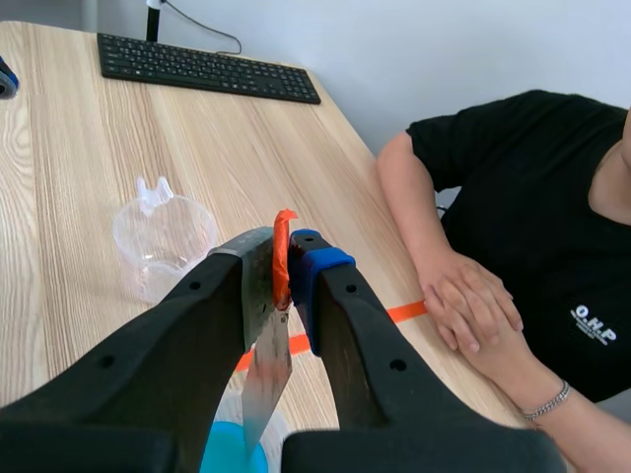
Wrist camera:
Input: Can you estimate how far pixel (118, 94) is from pixel (100, 213) in cm? No need to be exact. Spell it out.
Output: twenty-six centimetres
Input: Can you estimate how far pixel (288, 385) is from pixel (413, 387) in cm? No need to be exact. Spell it out.
Output: thirty-seven centimetres
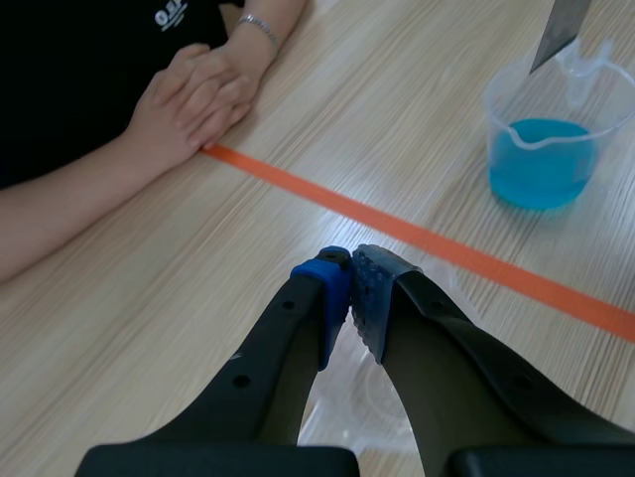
Input: Can you estimate how far pixel (348, 376) is from pixel (478, 221) in cm? No need to be exact. Spell it out.
Output: seventeen centimetres
Input: Can you estimate how far pixel (154, 128) is from pixel (147, 227) in cm? No need to be exact. Spell it out.
Output: eleven centimetres
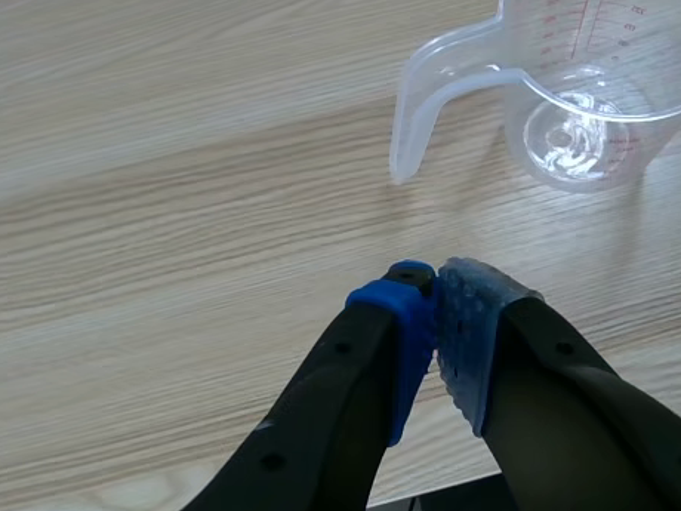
Input: Can you estimate how far pixel (582, 22) is from pixel (308, 320) in cm? No need to be exact. Spell it out.
Output: nineteen centimetres
Input: Can you estimate how far pixel (591, 18) is from pixel (88, 194) in cm? No need to be exact. Spell it out.
Output: twenty-eight centimetres
